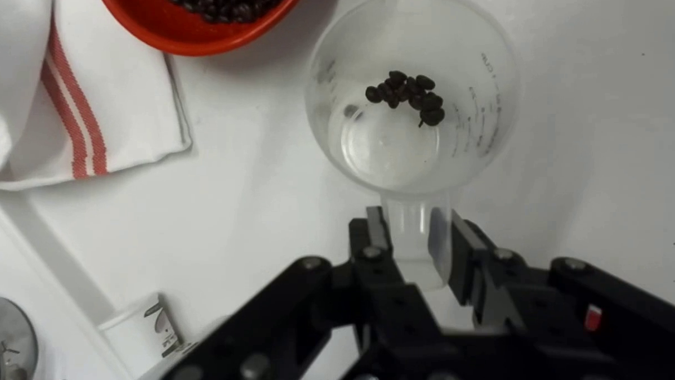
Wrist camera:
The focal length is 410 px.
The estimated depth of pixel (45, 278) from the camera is 33 centimetres.
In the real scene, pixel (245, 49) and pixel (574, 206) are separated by 23 centimetres, point to point.
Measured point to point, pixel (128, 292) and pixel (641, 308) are 34 centimetres apart.
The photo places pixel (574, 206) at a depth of 24 centimetres.
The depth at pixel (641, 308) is 10 centimetres.
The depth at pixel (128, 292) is 33 centimetres.
